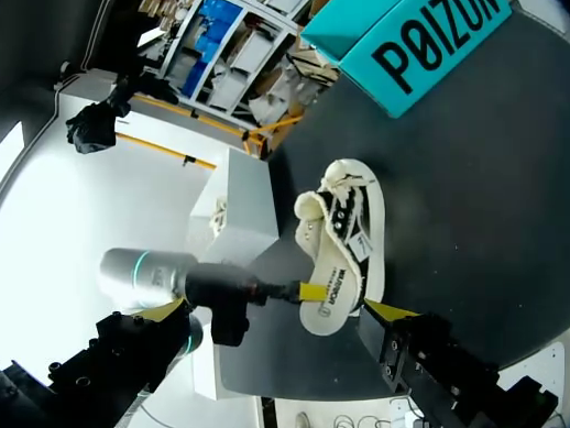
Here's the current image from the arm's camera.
range delta point (277, 352) minus point (406, 278):
16.3 centimeters
Distance (point (288, 344), point (277, 352)):
4.4 centimeters
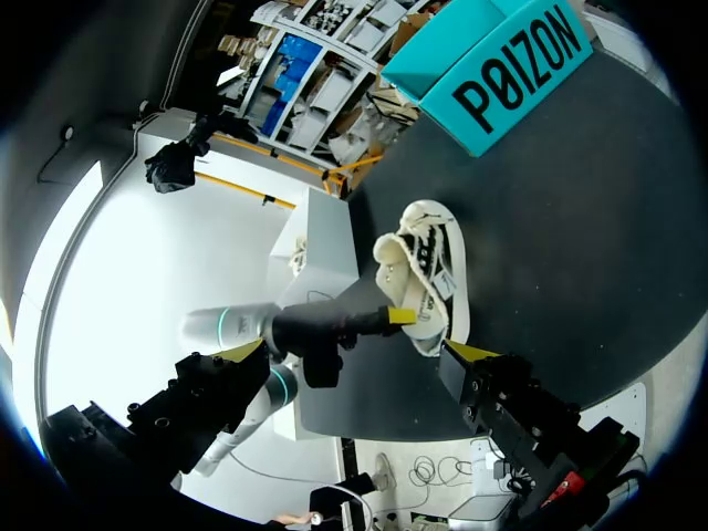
range delta point (186, 212) minus point (288, 350):
122.2 centimeters
Distance (point (458, 247), point (328, 190)):
219.0 centimeters
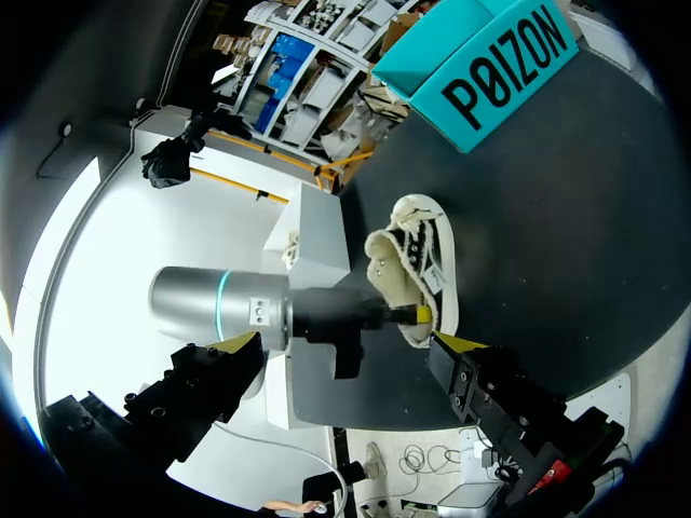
range delta point (241, 146) minus point (520, 312):
182.3 centimeters
Distance (point (379, 138), point (520, 312)):
191.3 centimeters
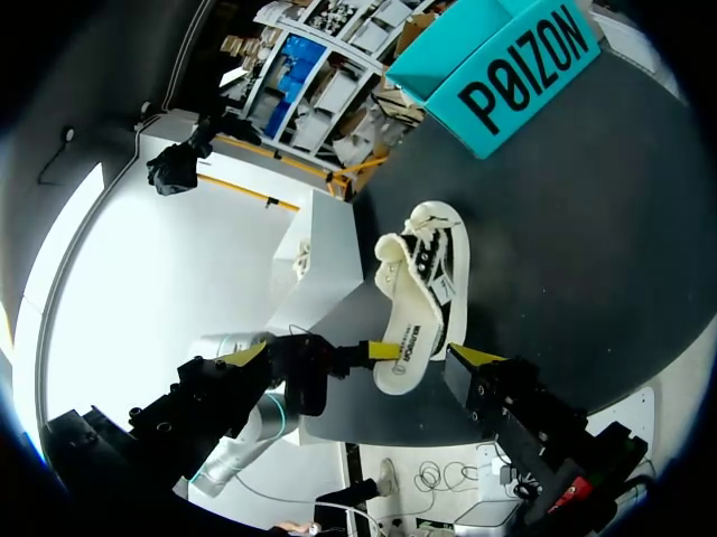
range delta point (268, 179) minus point (244, 346):
179.0 centimeters
Distance (point (314, 203), point (503, 203)):
47.6 centimeters
